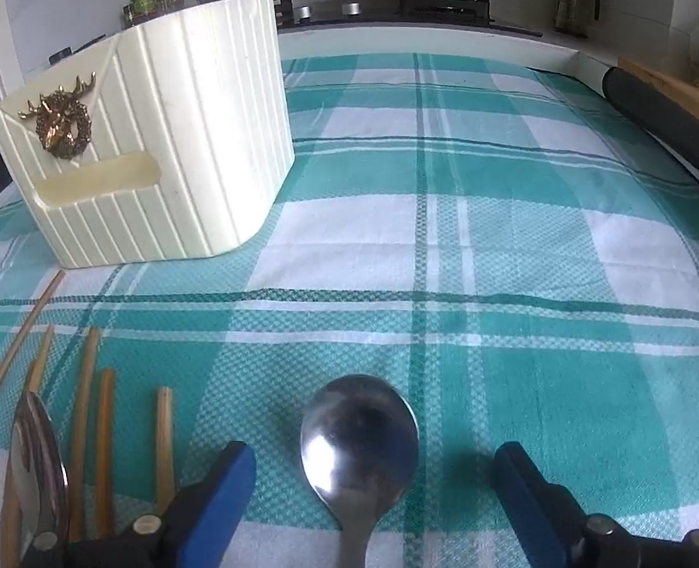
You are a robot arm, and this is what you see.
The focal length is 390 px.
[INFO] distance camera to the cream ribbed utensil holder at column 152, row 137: 146mm.
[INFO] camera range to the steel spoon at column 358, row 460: 103mm.
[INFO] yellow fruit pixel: Not in the image.
